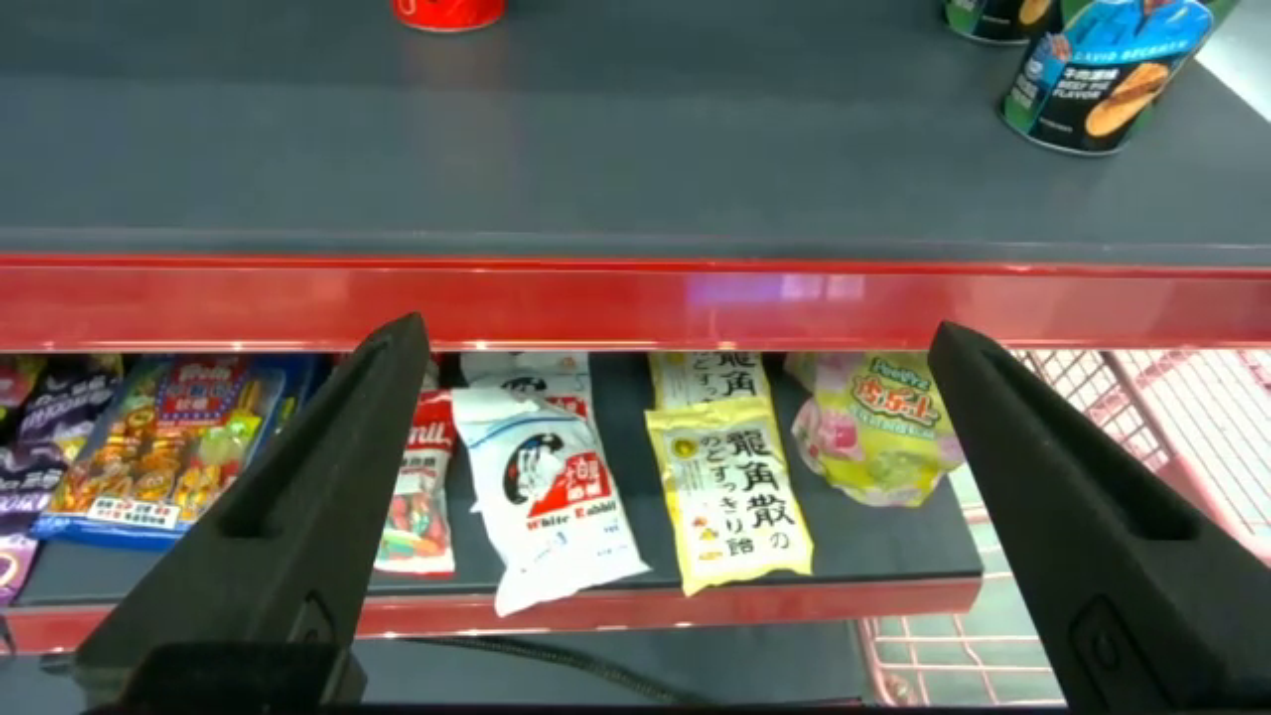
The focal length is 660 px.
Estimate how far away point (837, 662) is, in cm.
89.4
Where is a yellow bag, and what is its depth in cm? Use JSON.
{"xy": [743, 539], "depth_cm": 59.1}
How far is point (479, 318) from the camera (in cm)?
26.2
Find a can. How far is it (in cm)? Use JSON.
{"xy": [1109, 50], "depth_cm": 29.1}
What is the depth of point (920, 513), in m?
0.647
